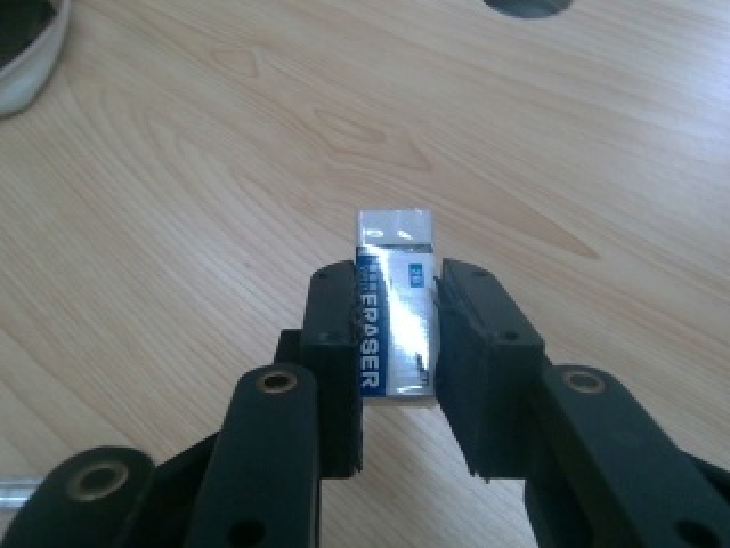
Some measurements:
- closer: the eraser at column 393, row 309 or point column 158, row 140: eraser at column 393, row 309
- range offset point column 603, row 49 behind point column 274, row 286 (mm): 57
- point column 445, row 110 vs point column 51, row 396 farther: point column 445, row 110
